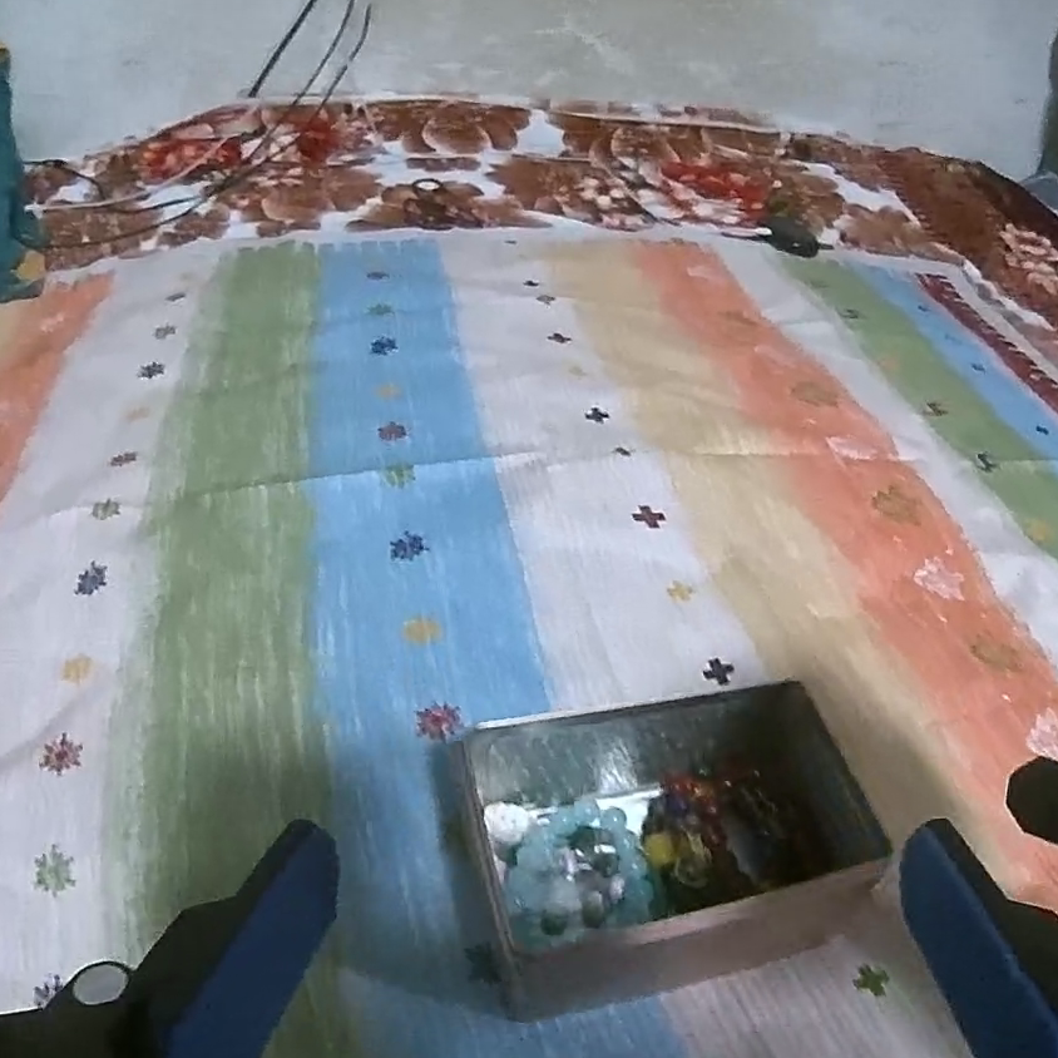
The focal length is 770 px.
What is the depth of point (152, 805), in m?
0.284
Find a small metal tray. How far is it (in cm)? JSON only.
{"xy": [538, 762], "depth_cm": 30.1}
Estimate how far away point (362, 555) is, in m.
0.406
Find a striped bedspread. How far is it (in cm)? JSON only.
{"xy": [141, 576], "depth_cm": 36.6}
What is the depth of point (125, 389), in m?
0.475
